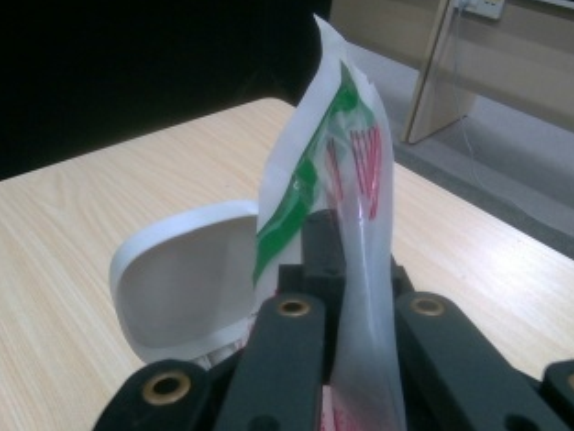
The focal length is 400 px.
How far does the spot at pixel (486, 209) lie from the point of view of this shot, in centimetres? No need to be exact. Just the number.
148
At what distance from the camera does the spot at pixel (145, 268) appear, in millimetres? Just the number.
145
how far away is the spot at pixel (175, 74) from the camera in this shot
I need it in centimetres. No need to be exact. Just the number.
79
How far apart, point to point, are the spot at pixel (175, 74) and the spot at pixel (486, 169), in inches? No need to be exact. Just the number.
55
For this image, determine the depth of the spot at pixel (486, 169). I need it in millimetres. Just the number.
1678
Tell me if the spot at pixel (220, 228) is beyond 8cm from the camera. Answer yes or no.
yes
